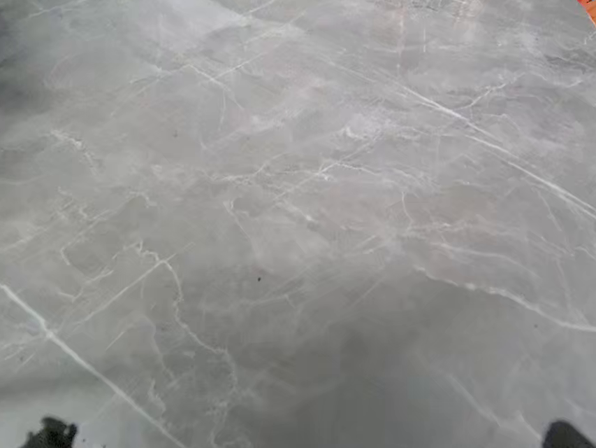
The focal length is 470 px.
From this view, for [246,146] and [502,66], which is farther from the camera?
[502,66]

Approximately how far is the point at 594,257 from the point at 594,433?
0.073 m

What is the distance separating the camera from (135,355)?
187 mm

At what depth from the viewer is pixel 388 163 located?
0.235 metres

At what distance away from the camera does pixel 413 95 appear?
0.844 ft

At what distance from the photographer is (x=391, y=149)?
0.238 m

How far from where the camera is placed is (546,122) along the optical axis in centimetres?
25.2

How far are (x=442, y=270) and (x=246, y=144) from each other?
10.9 cm

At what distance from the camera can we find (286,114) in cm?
24.6

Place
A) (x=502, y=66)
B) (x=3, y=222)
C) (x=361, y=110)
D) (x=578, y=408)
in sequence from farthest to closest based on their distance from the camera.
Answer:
(x=502, y=66) → (x=361, y=110) → (x=3, y=222) → (x=578, y=408)

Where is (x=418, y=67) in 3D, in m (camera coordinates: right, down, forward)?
(0.071, -0.087, 0.268)

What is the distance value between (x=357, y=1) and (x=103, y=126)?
6.82 inches

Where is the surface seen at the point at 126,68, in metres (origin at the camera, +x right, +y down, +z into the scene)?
(-0.095, -0.082, 0.255)

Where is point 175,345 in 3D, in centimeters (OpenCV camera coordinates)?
(-4.8, 4.3, 19.0)

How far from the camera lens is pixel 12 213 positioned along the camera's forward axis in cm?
21.2

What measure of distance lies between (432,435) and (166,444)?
9.6 cm

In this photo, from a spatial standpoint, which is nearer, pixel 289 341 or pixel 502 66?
pixel 289 341

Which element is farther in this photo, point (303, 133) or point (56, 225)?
point (303, 133)

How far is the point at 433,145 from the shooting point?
0.241 metres

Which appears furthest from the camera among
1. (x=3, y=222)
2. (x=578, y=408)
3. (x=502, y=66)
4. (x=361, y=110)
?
(x=502, y=66)

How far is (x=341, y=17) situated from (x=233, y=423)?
223 mm

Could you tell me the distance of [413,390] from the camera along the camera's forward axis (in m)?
0.186

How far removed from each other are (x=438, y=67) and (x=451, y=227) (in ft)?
0.331
